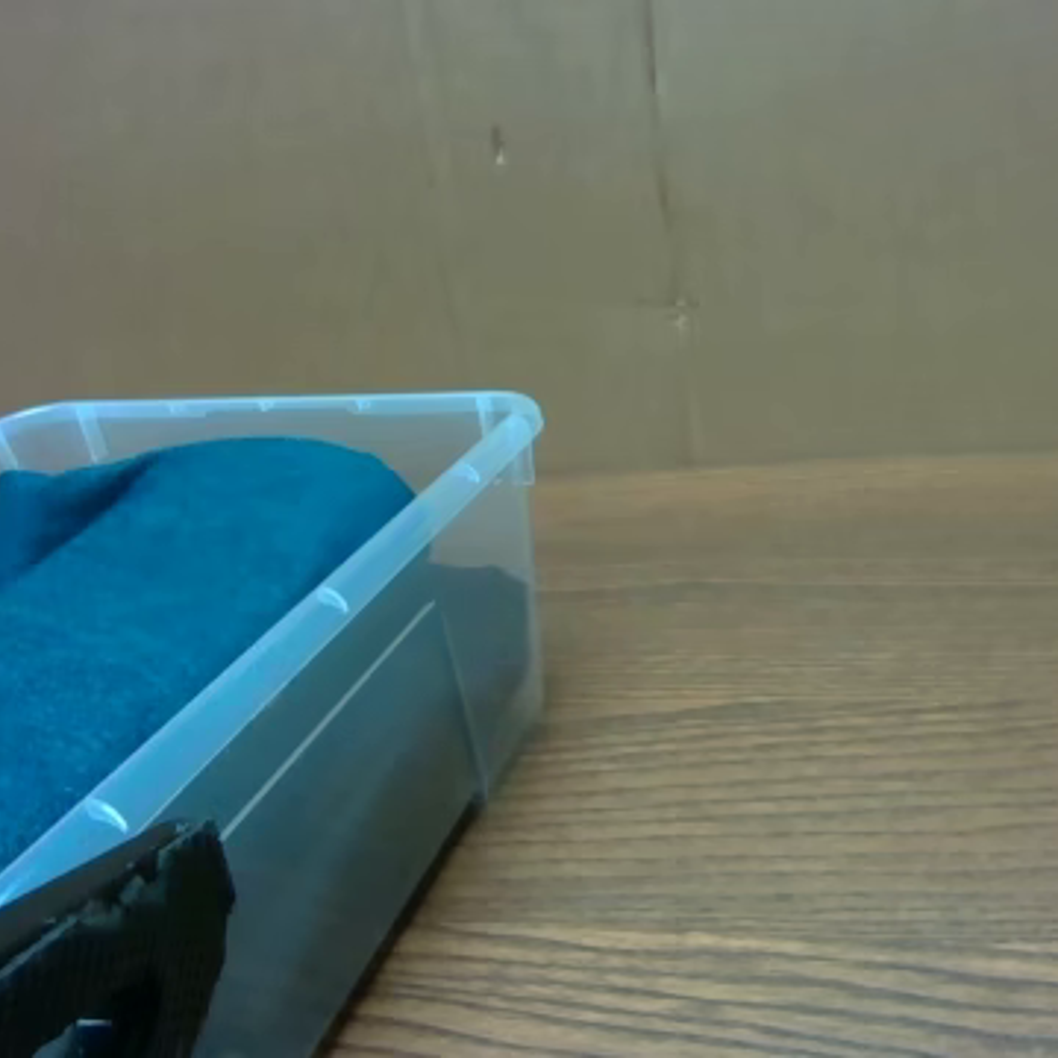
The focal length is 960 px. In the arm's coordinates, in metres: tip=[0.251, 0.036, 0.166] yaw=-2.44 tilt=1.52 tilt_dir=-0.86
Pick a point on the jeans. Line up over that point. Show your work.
Jeans: pixel (1, 636)
Spot straight below the gripper: below the image
Error right in the image ≈ -0.195 m
Error up in the image ≈ 0.149 m
Image right, in the arm's axes = (cos(yaw), sin(yaw)) = (cos(-2.44), sin(-2.44)) = (-0.764, -0.645)
Image up, in the arm's axes = (-sin(yaw), cos(yaw)) = (0.645, -0.764)
Move = error right × image right + error up × image up = -0.195 × (-0.764, -0.645) + 0.149 × (0.645, -0.764) = (0.245, 0.012) m
Goal = tip + move = (0.251, 0.036) + (0.245, 0.012) = (0.496, 0.048) m
Length of the move = √(0.245² + 0.012²) = 0.245 m
Lined up already (within 0.02 m)? 0.245 ≥ 0.02, so no
